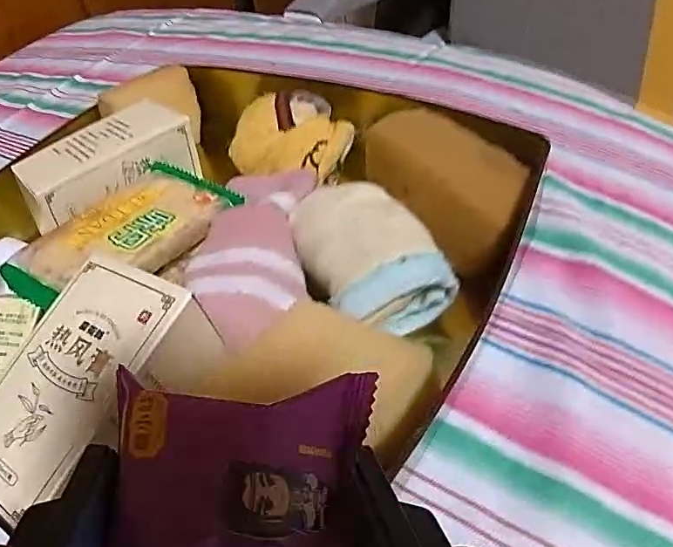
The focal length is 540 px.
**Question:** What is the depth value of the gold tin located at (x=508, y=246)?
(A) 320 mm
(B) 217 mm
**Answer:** (B)

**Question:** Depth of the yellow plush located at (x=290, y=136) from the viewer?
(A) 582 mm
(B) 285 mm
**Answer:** (B)

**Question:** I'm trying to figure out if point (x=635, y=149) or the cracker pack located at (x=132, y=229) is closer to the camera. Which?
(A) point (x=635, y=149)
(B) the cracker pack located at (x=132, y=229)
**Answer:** (B)

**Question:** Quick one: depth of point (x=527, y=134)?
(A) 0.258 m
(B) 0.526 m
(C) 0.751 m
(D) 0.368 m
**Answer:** (A)

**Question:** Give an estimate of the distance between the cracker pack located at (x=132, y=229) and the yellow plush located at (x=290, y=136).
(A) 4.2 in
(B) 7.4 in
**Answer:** (A)

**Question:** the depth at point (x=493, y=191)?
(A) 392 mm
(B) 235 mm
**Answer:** (B)

